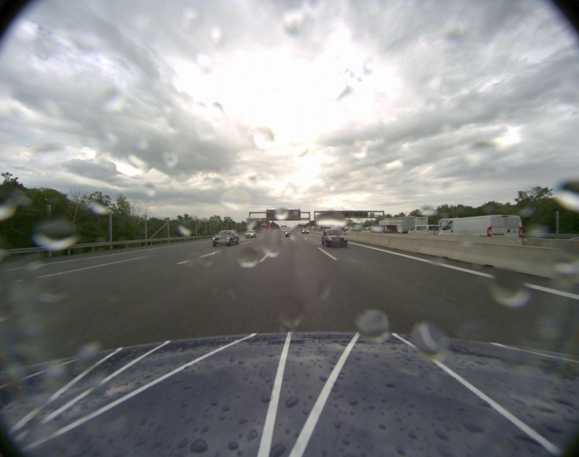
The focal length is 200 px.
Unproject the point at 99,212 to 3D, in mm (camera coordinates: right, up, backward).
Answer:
(-53673, 5281, -57243)

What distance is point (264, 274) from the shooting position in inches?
296

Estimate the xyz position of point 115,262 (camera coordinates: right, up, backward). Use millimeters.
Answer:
(-9926, -1806, -11534)

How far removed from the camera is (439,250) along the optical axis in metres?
9.56

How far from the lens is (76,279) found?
7.43 meters

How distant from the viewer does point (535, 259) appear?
5.82 metres

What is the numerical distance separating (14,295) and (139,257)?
8.14 m

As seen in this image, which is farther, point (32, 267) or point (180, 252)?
point (180, 252)

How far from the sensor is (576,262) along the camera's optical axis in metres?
5.01

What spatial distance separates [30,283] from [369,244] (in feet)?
60.0

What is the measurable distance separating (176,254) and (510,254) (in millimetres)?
16990

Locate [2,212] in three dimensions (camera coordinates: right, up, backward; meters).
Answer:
(-47.55, 3.07, -33.50)

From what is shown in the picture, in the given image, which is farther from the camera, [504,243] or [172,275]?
[504,243]

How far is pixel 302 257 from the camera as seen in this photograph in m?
11.1

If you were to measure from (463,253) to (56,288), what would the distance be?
47.0 ft

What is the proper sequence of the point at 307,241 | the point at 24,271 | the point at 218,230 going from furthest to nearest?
the point at 218,230 → the point at 307,241 → the point at 24,271

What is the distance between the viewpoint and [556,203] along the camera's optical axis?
53.8 metres

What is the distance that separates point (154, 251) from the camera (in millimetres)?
17204

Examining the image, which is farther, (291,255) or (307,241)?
(307,241)

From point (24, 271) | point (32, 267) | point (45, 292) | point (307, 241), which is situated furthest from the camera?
point (307, 241)

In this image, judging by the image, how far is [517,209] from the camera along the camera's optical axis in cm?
6416

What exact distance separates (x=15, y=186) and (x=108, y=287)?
5270cm

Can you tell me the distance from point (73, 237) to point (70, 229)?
5189 mm
